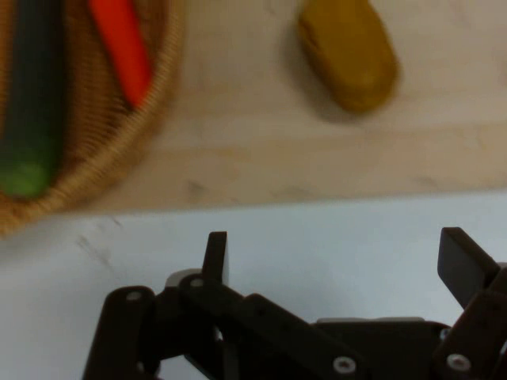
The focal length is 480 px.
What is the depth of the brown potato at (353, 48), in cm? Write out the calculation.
Real size: about 5.5 cm
Edges: (311, 67), (387, 34)
Size in pixels = sqrt((387 - 311)^2 + (67 - 34)^2) = 83 px
Depth = focal length * real size / size in pixels = 480 * 5.5 / 83 = 31.8 cm
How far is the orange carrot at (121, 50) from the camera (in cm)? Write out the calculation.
Real size: about 2.9 cm
Edges: (109, 55), (145, 43)
Size in pixels = sqrt((145 - 109)^2 + (55 - 43)^2) = 38 px
Depth = focal length * real size / size in pixels = 480 * 2.9 / 38 = 36.6 cm
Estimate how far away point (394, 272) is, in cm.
32.6
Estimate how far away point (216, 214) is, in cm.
34.9
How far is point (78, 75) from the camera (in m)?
0.389
